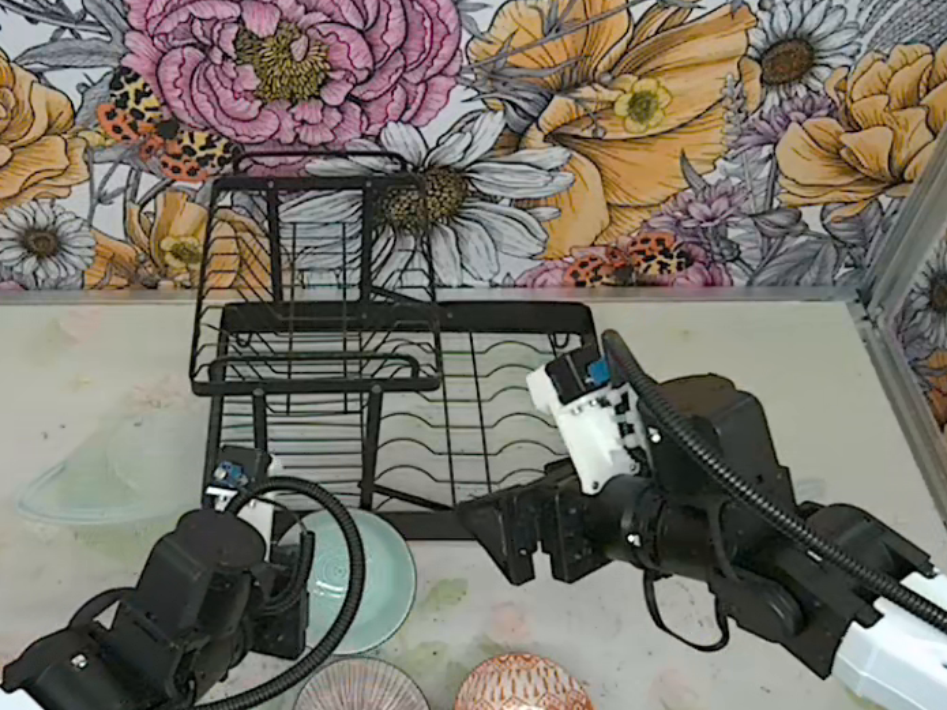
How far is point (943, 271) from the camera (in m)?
1.17
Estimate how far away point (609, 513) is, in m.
0.67
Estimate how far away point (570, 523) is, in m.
0.67
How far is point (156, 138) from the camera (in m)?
1.11
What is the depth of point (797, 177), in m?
1.16
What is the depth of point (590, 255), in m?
1.25
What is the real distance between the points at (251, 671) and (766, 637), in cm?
50.6
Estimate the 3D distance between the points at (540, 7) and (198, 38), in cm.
33.6
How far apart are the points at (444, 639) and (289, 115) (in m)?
0.56
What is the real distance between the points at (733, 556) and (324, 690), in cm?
39.6
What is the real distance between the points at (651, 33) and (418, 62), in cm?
23.1
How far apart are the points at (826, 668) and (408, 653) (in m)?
0.46
